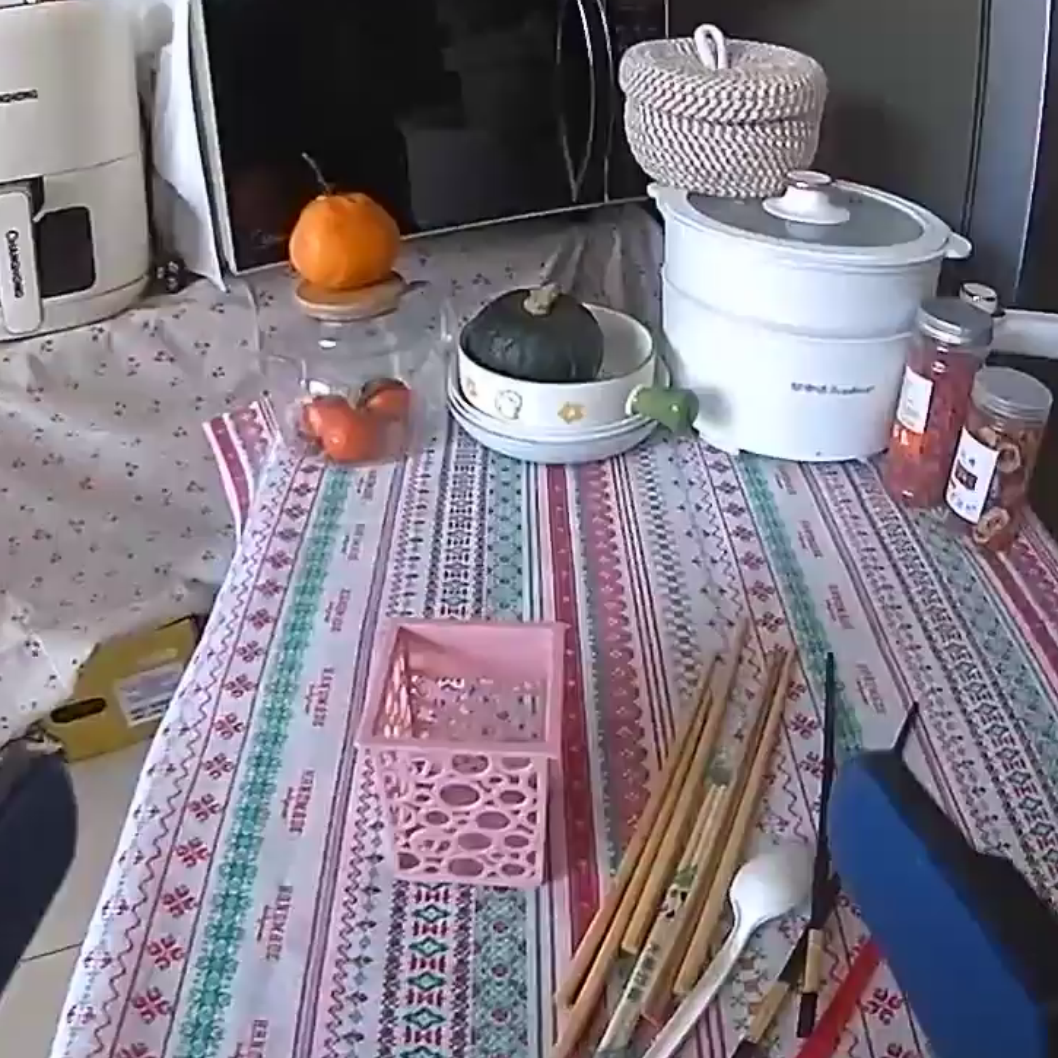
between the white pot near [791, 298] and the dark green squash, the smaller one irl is the dark green squash.
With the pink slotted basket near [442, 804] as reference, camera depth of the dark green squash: farther.
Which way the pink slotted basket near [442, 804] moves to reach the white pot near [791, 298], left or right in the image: right.
